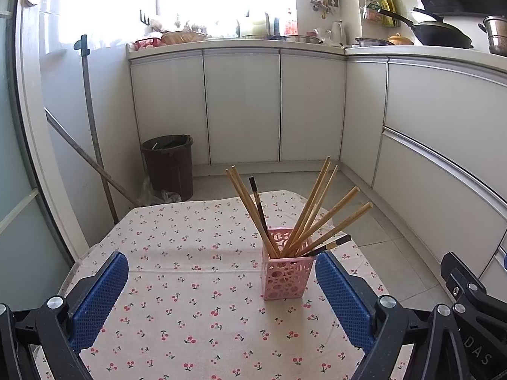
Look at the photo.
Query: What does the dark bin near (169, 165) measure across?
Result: I'd say 22.0 centimetres.
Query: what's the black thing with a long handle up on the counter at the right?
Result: It's a frying pan or wok.
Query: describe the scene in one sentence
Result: A gripper with blue pads faces a pink holder full of chopsticks on a patterned tablecloth, with white kitchen cabinets behind.
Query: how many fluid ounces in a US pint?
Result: 16 fluid ounces
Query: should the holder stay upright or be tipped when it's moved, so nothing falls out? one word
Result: Upright
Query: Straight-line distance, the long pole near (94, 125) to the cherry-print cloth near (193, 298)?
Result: Looks like 57.2 centimetres.
